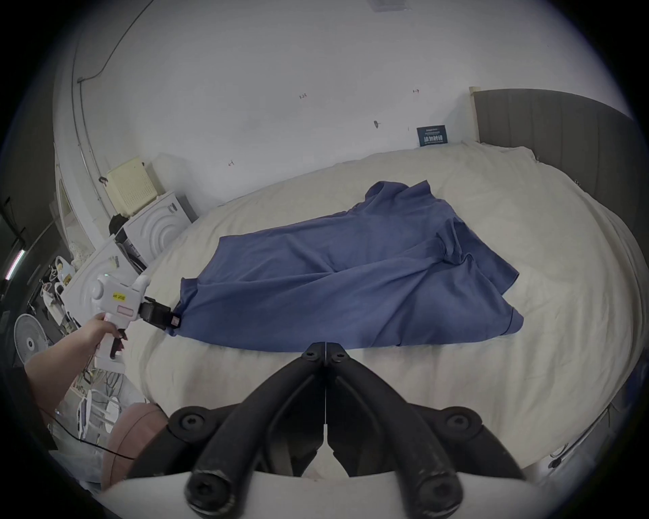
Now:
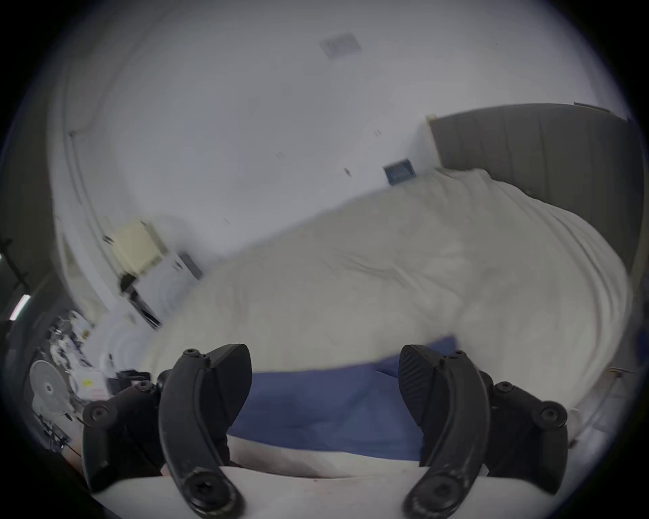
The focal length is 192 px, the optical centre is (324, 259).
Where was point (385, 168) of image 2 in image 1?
[419, 129]
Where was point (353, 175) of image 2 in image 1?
[381, 129]
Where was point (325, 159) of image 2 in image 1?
[353, 107]
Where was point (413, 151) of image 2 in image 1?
[451, 119]
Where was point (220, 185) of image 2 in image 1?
[231, 121]
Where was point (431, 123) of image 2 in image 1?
[474, 95]
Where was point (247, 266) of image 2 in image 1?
[247, 208]
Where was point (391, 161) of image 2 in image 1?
[426, 124]
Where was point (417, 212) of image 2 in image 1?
[459, 172]
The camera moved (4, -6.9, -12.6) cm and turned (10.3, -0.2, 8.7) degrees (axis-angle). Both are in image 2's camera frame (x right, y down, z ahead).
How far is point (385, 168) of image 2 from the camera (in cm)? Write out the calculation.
Match in image 1: (419, 129)
Lens distortion: too large to triangulate
Depth by eye ~ 107.4 cm
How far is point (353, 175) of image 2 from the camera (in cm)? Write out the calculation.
Match in image 1: (381, 129)
Lens distortion: too large to triangulate
Depth by eye ~ 112.0 cm
